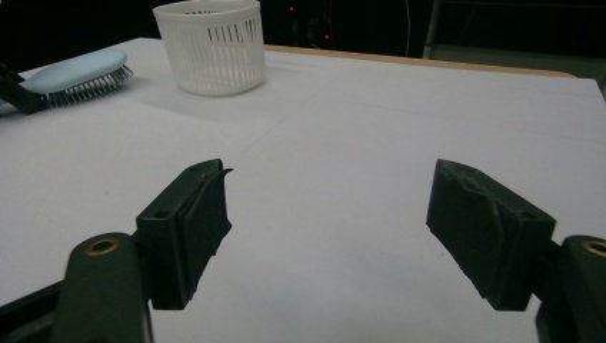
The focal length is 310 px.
What distance is the basket at pixel (212, 49) from the camera at (millimetres)? Answer: 341 millimeters.
Depth to the hairbrush at pixel (72, 70), please. Answer in millimetres. Answer: 388 millimeters.
Estimate the camera's range to pixel (46, 129). Answer in millimetres. Answer: 336 millimeters.
Checking: how far is the hairbrush at pixel (72, 70) from the basket at pixel (212, 49) (millimetres)? Answer: 197 millimeters.
